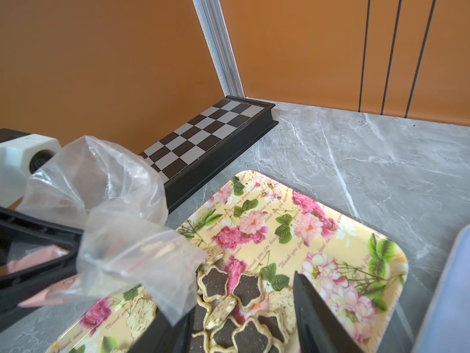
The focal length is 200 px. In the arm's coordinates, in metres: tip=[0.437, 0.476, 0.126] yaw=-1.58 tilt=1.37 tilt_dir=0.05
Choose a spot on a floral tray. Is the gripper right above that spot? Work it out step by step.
Floral tray: pixel (319, 238)
Going straight down, the gripper lands at: (278, 339)
Gap right in the image ≈ 0.051 m
Gap up in the image ≈ 0.078 m
Image right, in the arm's axes = (cos(yaw), sin(yaw)) = (cos(-1.58), sin(-1.58)) = (-0.009, -1.000)
Image up, in the arm's axes = (-sin(yaw), cos(yaw)) = (1.000, -0.009)
Move = gap right · image right + gap up · image up = 0.051 · (-0.009, -1.000) + 0.078 · (1.000, -0.009) = (0.078, -0.052) m
Goal = tip + move = (0.437, 0.476) + (0.078, -0.052) = (0.515, 0.424) m
Distance to move = √(0.078² + (-0.052)²) = 0.094 m
Lined up (within 0.02 m)? 0.094 ≥ 0.02, so no
